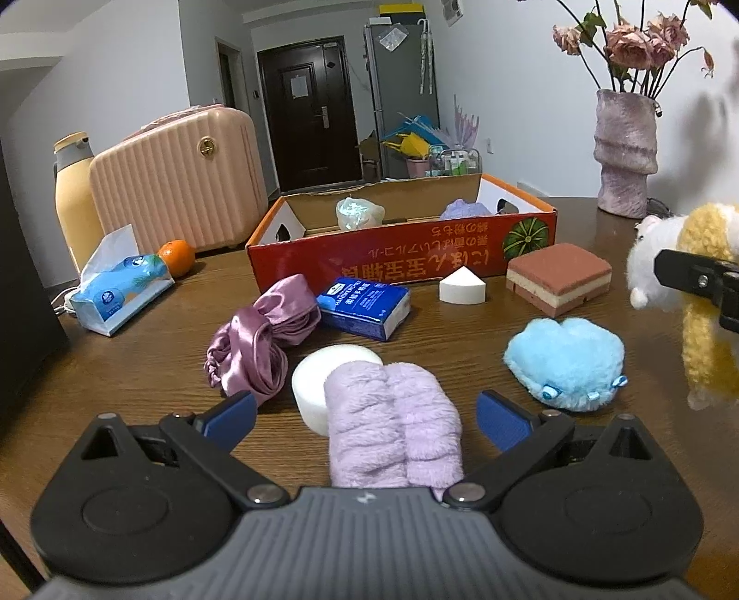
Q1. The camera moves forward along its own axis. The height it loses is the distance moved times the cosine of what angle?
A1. 60 deg

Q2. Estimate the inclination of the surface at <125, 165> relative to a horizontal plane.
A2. 90 deg

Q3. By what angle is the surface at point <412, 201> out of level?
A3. 89 deg

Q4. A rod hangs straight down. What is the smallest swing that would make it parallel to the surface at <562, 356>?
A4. 77 deg

